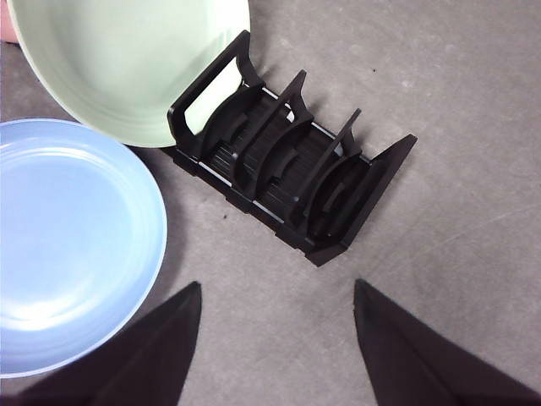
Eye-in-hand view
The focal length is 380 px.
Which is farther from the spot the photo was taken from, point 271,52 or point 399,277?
point 271,52

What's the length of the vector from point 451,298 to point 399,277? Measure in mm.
54

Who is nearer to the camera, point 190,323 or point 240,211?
point 190,323

